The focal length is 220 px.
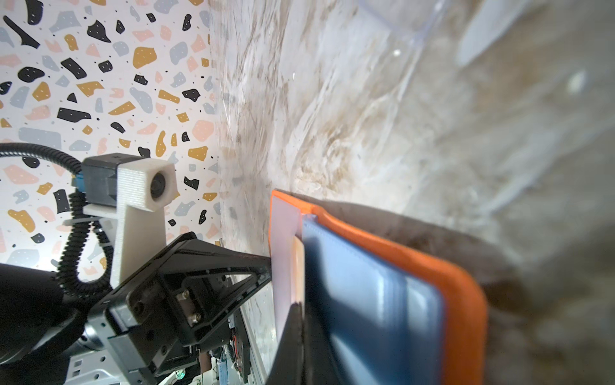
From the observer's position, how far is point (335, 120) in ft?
0.307

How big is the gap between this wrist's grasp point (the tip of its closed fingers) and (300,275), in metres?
0.015

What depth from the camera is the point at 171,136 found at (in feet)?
1.960

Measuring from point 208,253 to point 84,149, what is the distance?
60.2cm

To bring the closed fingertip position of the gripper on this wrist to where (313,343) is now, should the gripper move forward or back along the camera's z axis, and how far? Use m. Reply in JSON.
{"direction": "back", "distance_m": 0.025}

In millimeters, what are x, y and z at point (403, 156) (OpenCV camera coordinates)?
(30, -9, 64)

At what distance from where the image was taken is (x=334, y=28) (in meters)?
0.090

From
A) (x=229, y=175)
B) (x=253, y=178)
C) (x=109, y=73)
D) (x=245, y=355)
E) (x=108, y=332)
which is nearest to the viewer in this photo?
(x=108, y=332)

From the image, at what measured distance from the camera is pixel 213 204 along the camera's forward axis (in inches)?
26.14

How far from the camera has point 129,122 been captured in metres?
0.557

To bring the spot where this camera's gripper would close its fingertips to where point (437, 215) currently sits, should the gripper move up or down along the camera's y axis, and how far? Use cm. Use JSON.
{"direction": "up", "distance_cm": 4.4}

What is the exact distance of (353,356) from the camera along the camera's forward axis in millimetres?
72

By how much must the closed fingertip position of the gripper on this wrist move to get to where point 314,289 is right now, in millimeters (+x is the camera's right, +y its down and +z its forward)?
(6, -9, 3)

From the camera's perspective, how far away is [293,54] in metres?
0.126

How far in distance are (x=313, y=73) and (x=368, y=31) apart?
0.039 meters

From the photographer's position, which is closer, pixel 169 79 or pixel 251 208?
pixel 251 208

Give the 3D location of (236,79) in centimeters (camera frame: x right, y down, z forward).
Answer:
(-8.7, -13.5, 28.0)

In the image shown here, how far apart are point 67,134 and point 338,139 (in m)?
0.729

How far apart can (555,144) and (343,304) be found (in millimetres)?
67

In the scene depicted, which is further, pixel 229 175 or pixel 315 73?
pixel 229 175

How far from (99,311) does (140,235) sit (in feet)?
0.159

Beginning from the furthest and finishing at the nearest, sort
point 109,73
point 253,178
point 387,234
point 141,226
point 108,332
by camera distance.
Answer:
point 109,73
point 253,178
point 141,226
point 108,332
point 387,234

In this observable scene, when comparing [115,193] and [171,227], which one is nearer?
[115,193]

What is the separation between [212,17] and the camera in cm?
48.1

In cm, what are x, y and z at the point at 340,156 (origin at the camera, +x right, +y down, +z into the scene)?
(1.6, -1.4, 9.2)

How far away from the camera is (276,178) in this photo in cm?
16.8

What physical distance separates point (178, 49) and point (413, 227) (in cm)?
73.1
